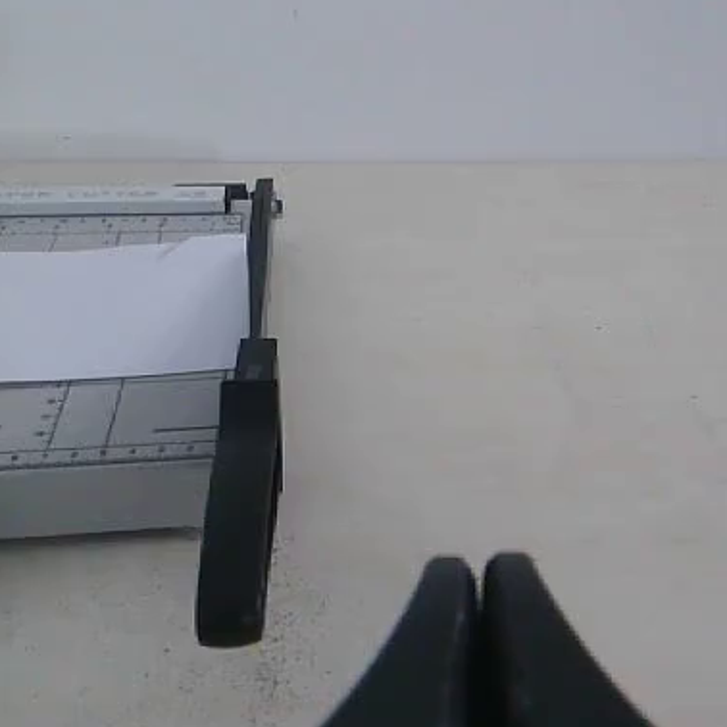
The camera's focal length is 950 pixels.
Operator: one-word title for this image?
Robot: Trimmer
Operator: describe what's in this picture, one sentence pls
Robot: A guillotine-style paper cutter with a white sheet of paper on it sits at the left of a pale surface, with dark gripper fingers at the bottom edge.
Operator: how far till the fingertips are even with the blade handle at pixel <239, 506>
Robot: 5.7 inches more.
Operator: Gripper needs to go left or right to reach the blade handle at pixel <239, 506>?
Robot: For the blade handle at pixel <239, 506>, it's left.
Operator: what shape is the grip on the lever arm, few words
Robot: long, rounded bar
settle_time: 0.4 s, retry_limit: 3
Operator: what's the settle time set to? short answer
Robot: 0.4 s
